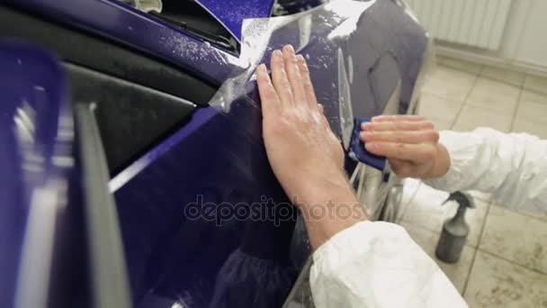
> Before I do anything, I need to know how wide the spray bottle at pixel (454, 230) is. Use a full sentence.
A grasp on the spray bottle at pixel (454, 230) requires a jaw opening of about 0.3 feet.
> The spray bottle at pixel (454, 230) — how long is it? Use a full sentence.
In the real world, the longest dimension of the spray bottle at pixel (454, 230) is about 0.8 feet.
> Depth to the spray bottle at pixel (454, 230), please. Use a full sentence.
The range from the camera to the spray bottle at pixel (454, 230) is 7.6 feet.
